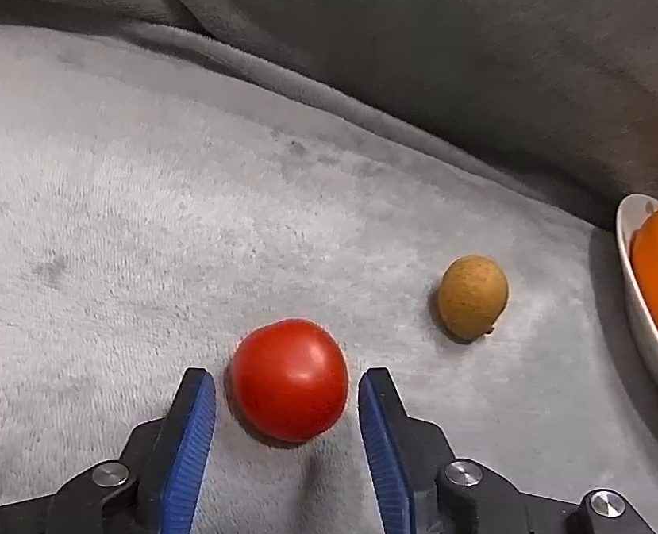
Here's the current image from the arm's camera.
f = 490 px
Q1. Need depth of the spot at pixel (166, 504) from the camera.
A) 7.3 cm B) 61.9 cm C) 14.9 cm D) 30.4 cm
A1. A

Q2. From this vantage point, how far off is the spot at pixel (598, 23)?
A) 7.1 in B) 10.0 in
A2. A

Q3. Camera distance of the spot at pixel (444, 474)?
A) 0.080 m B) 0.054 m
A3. A

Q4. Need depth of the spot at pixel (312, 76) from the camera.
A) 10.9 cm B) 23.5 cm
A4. B

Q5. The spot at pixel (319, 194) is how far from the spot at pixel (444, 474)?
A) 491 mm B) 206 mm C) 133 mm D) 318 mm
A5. C

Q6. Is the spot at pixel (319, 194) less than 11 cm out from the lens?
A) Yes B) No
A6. B

